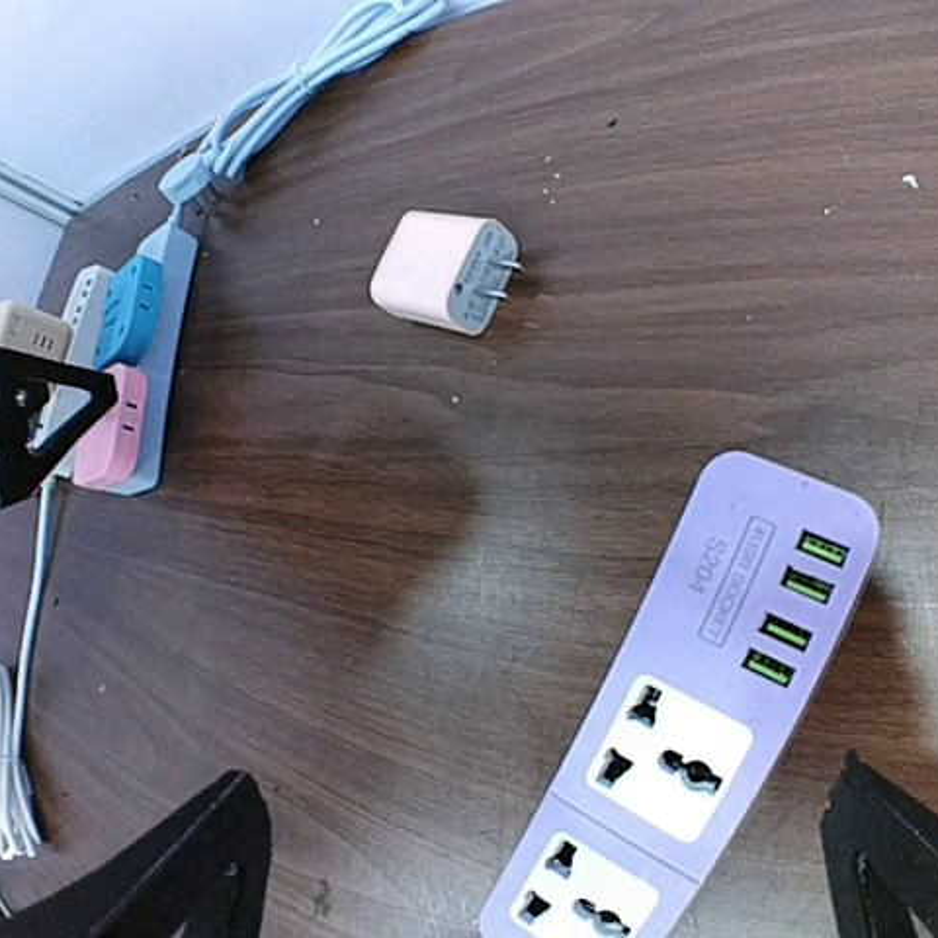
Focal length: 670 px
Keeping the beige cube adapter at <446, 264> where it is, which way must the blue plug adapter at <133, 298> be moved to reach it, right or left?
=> right
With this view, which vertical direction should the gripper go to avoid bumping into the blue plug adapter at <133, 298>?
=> down
